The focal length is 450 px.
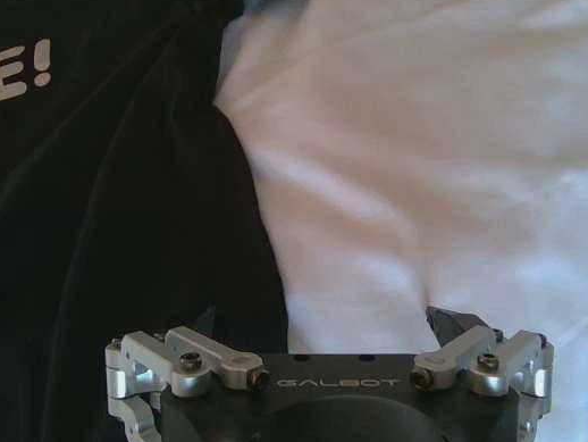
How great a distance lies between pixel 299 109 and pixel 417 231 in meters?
0.109

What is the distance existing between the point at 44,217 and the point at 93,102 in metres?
0.096

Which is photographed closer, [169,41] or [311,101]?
[311,101]

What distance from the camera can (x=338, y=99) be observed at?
10.93 inches

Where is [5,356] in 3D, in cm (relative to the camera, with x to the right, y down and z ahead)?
(-16.6, 7.8, 25.8)

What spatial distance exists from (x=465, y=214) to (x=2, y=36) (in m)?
0.419

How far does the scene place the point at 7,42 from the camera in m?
0.393

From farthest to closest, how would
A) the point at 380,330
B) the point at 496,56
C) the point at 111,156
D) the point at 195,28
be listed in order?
the point at 195,28
the point at 111,156
the point at 496,56
the point at 380,330

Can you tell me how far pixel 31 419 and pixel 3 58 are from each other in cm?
30.8

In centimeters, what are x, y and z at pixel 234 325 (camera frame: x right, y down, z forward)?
(-3.2, 5.6, 23.9)

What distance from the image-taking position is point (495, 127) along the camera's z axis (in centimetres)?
25.2

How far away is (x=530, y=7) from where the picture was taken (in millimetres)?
274

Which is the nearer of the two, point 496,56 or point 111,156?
point 496,56

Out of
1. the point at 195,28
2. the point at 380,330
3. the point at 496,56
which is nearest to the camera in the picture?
the point at 380,330

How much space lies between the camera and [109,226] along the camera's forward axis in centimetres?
27.6

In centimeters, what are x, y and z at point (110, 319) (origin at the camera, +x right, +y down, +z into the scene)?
(-10.3, 5.6, 25.2)

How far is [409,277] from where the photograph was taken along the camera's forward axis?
23.1cm

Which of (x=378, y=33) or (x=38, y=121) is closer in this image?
(x=378, y=33)

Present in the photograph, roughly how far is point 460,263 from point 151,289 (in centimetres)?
17.2

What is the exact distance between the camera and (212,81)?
1.043 feet

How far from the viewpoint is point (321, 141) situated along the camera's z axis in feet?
0.884

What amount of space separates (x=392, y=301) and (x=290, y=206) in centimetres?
7.9

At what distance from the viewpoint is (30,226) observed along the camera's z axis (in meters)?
0.293
